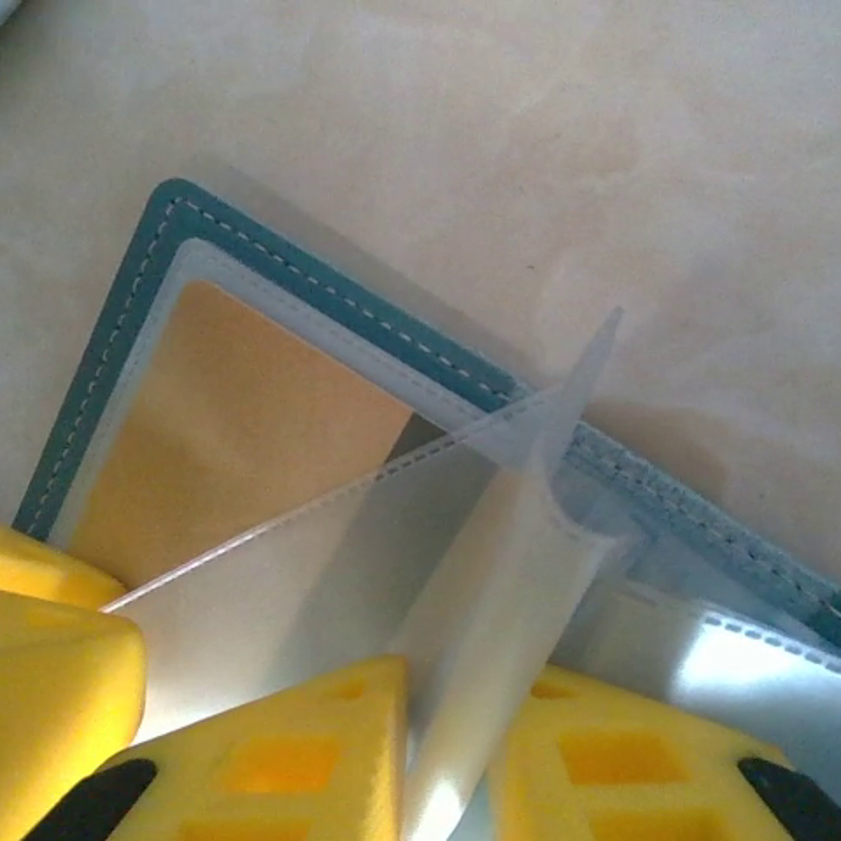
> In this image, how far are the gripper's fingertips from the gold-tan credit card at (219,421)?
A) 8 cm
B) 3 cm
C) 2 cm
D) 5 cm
D
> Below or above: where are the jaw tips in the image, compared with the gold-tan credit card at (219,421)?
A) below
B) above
A
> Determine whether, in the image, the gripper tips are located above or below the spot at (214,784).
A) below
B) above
B
